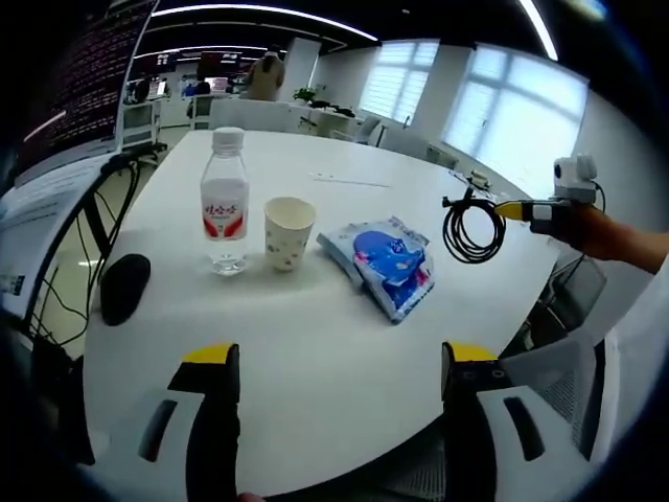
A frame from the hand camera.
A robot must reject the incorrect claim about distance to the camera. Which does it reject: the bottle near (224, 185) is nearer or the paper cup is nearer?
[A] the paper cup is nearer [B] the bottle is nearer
[A]
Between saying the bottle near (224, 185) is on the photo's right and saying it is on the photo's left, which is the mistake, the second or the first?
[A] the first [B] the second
[A]
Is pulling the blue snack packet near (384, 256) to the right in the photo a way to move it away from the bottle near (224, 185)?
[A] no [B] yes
[B]
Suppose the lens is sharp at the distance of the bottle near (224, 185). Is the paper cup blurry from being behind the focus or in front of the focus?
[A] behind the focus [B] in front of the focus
[A]
